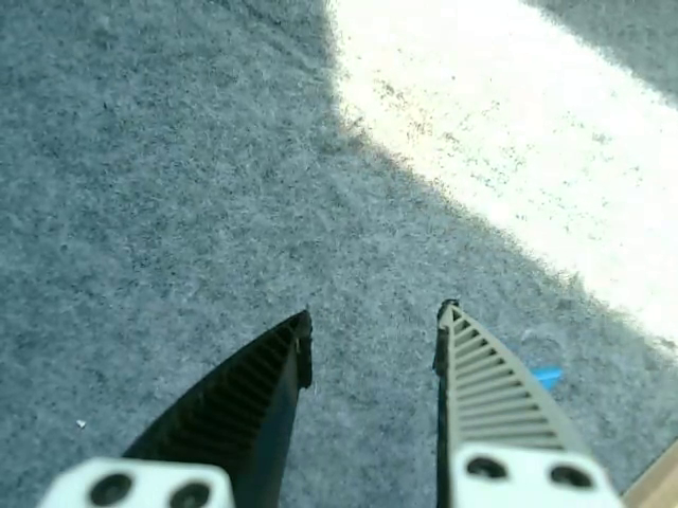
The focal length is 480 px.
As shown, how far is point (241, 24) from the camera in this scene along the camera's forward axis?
16.6cm

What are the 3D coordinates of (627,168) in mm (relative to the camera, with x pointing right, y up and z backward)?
(106, 31, -177)

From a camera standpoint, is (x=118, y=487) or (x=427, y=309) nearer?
(x=118, y=487)

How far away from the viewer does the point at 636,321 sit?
175 mm

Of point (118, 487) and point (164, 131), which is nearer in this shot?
point (118, 487)

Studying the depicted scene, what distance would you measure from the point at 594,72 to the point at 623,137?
0.026 meters

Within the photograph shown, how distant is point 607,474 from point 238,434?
0.152 metres

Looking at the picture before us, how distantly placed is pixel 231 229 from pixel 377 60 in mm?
78

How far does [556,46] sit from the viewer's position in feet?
0.574

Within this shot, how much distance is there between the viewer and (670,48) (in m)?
0.179

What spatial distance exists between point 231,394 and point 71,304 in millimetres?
93

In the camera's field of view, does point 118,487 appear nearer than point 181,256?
Yes

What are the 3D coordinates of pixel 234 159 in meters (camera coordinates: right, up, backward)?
(-0.036, 0.033, -0.165)

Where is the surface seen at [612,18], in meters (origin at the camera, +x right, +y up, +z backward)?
(0.102, 0.087, -0.177)

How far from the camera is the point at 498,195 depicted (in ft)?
0.565

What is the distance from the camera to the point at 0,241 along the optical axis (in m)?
0.157

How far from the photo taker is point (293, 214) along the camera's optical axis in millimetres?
166

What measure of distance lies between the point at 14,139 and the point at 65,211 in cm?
2.9

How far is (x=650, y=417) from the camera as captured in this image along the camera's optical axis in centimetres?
17.5

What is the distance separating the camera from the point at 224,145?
0.165m

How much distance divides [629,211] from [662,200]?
14mm
